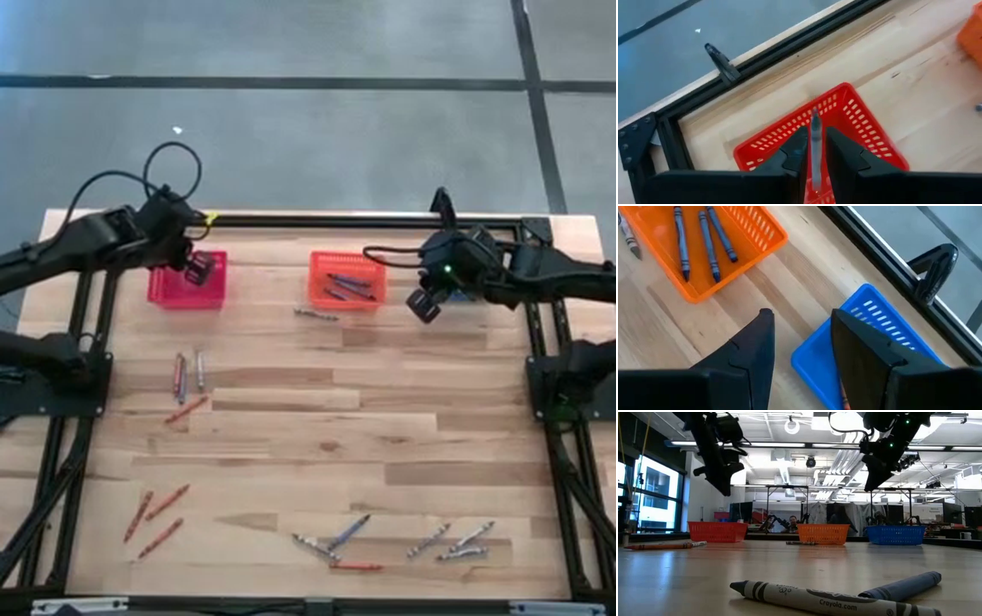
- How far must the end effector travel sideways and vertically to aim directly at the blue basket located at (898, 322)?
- right: 0.106 meters / down: 0.074 meters
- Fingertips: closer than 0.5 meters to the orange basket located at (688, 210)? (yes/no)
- yes
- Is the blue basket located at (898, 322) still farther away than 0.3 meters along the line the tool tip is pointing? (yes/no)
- no
